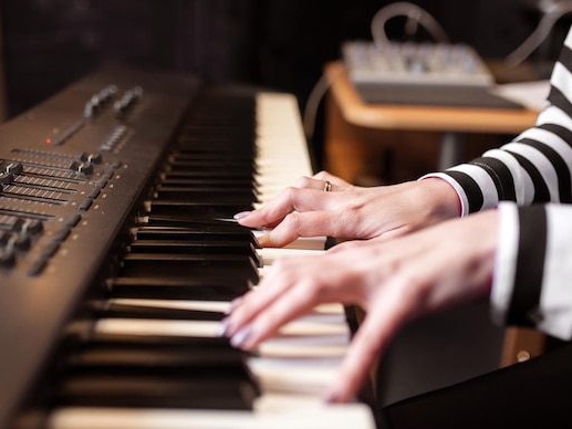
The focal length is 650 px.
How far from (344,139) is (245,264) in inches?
56.0

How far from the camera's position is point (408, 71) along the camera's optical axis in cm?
154

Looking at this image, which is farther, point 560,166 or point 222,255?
point 560,166

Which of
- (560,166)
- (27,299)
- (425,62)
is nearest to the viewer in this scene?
(27,299)

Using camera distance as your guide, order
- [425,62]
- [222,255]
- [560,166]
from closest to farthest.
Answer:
1. [222,255]
2. [560,166]
3. [425,62]

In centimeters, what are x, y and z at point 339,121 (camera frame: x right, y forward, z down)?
(16, 197, -28)

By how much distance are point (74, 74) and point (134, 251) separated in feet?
3.92

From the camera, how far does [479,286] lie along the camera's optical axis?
18.3 inches

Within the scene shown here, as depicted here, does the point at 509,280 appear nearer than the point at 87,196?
Yes

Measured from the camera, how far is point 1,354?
0.38 m

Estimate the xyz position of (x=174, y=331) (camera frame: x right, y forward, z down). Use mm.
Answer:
(-83, 481, 87)

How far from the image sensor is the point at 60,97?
1.02 metres

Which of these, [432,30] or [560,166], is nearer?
[560,166]

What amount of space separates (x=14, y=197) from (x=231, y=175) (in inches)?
11.8

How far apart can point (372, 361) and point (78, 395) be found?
0.19m

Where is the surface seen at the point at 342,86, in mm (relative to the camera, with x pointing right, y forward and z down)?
(131, 1506, -296)

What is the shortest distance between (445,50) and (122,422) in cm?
149

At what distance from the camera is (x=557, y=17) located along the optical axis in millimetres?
1820

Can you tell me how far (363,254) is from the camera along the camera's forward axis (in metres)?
0.48

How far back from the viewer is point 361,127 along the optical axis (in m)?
1.95

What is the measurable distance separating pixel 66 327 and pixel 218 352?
10 centimetres

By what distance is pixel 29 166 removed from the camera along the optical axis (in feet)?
2.25

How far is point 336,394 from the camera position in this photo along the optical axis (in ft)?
1.35
